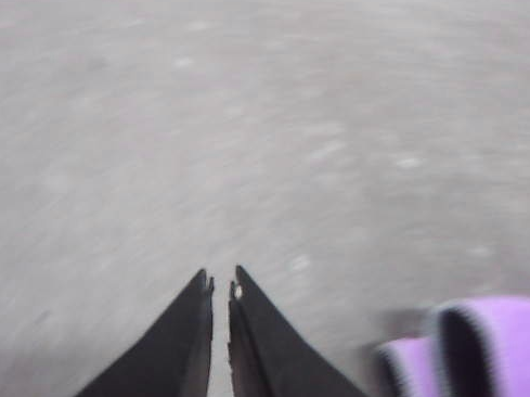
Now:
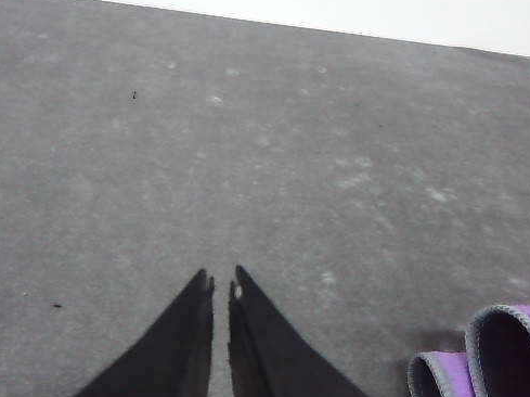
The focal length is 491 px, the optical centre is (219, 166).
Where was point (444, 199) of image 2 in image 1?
[412, 164]
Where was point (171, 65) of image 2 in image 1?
[134, 22]
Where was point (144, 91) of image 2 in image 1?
[109, 58]
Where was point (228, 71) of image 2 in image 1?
[195, 24]
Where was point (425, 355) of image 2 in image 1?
[392, 344]
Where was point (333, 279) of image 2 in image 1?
[307, 263]
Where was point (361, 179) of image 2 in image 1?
[333, 148]
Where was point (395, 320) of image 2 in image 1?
[364, 301]
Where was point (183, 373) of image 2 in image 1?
on the gripper
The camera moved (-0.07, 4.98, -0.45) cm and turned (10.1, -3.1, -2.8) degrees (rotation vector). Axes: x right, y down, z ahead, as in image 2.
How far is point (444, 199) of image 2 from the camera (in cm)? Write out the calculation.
In image 1: (412, 164)
Lens distortion: small
Without the rotation = (412, 164) rotated by (-10.1, 3.1, 2.8) degrees = (445, 263)
Parallax in y = 263 - 199 = 64 px
Pixels from centre = 263 - 166 = 97 px
Depth = (focal length * move down - pixels from centre * move ahead) / parallax = (491 * 4.98 - 97 * (-0.45)) / 64 = (2445.18 - (-43.65)) / 64 = 2488.83 / 64 = 38.9 cm
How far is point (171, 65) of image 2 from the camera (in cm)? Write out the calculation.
In image 1: (134, 22)
Lens distortion: small
Without the rotation = (134, 22) rotated by (-10.1, 3.1, 2.8) degrees = (168, 110)
Parallax in y = 110 - 65 = 45 px
Pixels from centre = 110 - 166 = -56 px
Depth = (focal length * move down - pixels from centre * move ahead) / parallax = (491 * 4.98 - (-56) * (-0.45)) / 45 = (2445.18 - 25.2) / 45 = 2419.98 / 45 = 53.8 cm
